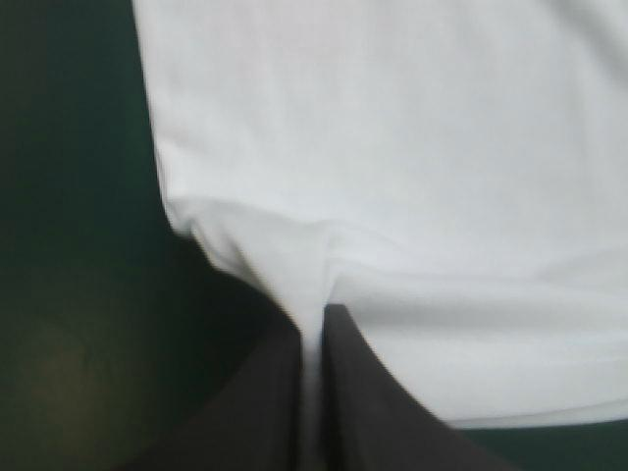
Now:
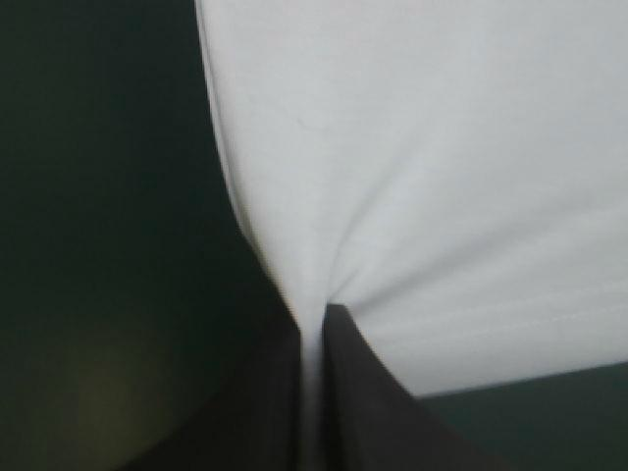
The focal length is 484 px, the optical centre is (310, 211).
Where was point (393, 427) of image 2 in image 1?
on the gripper
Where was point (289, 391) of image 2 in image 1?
on the gripper
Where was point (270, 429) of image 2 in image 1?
on the gripper
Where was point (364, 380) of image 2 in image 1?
on the gripper
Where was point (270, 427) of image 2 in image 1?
on the gripper
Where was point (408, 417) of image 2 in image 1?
on the gripper
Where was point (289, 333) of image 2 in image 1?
on the gripper
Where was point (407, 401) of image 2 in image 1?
on the gripper
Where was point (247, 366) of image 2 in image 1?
on the gripper
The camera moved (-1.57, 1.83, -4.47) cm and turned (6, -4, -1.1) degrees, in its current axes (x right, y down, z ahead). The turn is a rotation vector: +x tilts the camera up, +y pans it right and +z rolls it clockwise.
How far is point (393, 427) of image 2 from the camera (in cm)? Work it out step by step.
Match in image 1: it moves with the camera, so can't triangulate
Depth ≈ 6.8 cm
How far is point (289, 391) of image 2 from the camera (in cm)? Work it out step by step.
Match in image 1: it moves with the camera, so can't triangulate
Depth ≈ 8.3 cm
